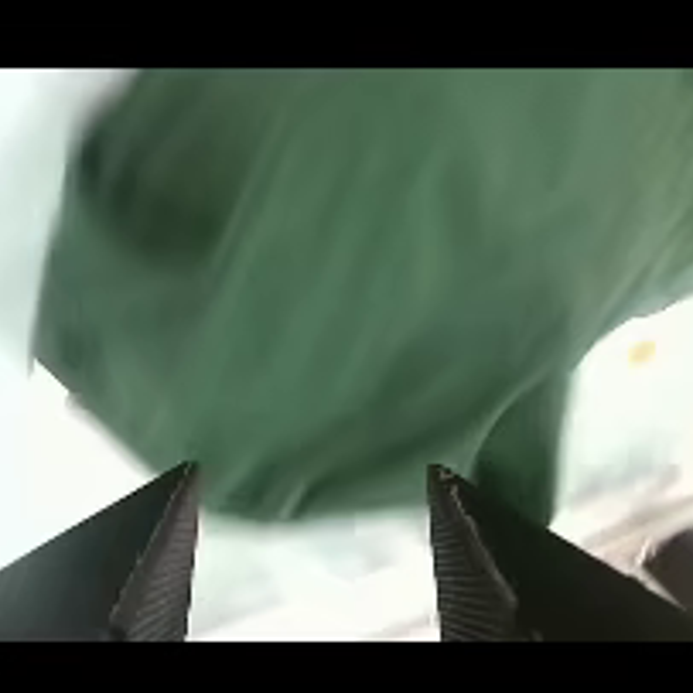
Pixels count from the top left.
- The spot at (x=1, y=404) is how far from the camera?
- ~22.4 cm
- Estimate the true distance between the spot at (x=667, y=435) and the spot at (x=250, y=302).
- ~42.0 cm
- I'm trying to figure out how much farther back the spot at (x=305, y=602) is than the spot at (x=39, y=278). Any idea?
- ~16.9 cm
- How far does the spot at (x=319, y=247) lie from the point of view of this shot?
- ~27.3 cm
- Can you tell how far the spot at (x=250, y=302) is from the camera?
- ~26.5 cm
- Check if the spot at (x=561, y=390) is closer to camera than the spot at (x=667, y=435).
- yes
